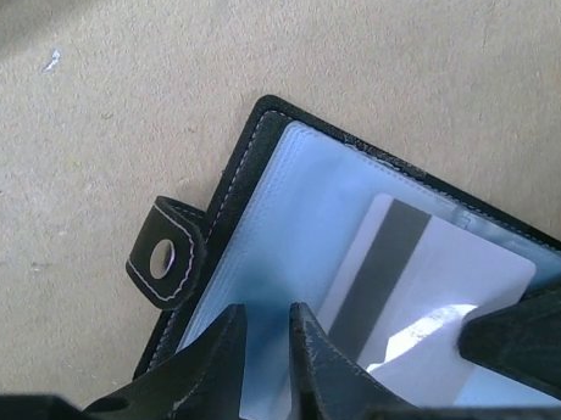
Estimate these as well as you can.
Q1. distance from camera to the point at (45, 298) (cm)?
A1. 15 centimeters.

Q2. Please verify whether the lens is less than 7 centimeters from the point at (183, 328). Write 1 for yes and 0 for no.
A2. 0

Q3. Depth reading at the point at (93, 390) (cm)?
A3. 15 centimeters.

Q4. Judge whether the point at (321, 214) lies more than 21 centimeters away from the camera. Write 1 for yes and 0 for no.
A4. 0

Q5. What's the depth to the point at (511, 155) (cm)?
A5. 16 centimeters.

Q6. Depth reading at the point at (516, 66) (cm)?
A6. 16 centimeters.

